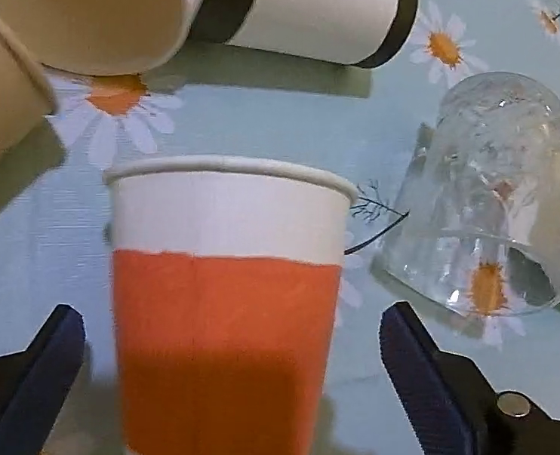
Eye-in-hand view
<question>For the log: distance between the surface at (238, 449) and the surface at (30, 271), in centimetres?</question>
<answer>9.4 centimeters.</answer>
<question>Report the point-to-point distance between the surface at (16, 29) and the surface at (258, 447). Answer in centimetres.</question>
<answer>15.4 centimeters.</answer>
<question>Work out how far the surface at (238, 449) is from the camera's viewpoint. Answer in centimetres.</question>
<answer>10.6 centimeters.</answer>
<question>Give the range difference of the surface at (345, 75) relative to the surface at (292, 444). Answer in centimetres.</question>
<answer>9.7 centimeters.</answer>
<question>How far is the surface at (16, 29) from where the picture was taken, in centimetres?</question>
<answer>13.3 centimeters.</answer>
